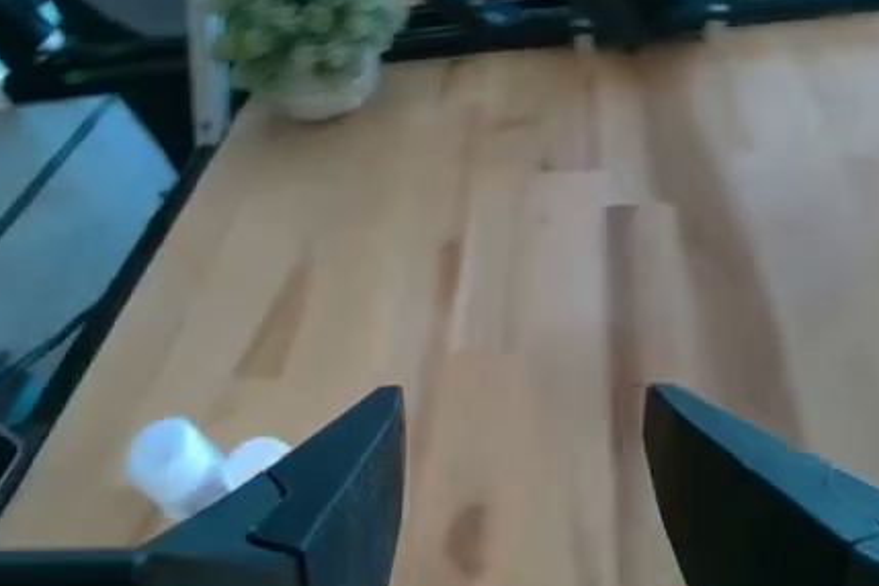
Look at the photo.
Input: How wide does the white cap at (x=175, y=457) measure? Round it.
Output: approx. 4 cm
